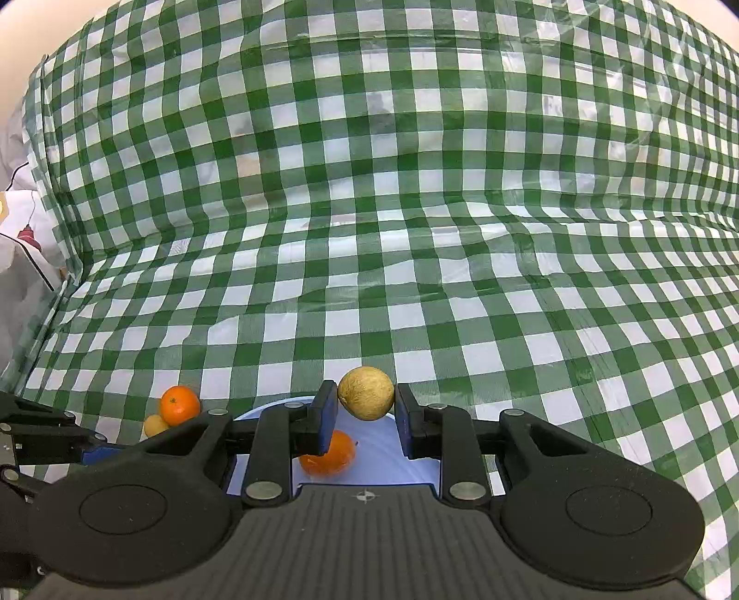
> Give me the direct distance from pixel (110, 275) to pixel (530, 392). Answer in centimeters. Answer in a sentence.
The segment joining pixel (110, 275) and pixel (530, 392) has a length of 57.0cm.
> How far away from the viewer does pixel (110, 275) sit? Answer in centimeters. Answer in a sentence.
In this image, the depth of pixel (110, 275) is roughly 42.5cm.
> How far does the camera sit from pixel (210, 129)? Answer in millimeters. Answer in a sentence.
The z-distance from the camera to pixel (210, 129) is 379mm.
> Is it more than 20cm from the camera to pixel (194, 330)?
yep
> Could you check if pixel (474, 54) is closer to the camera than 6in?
nope
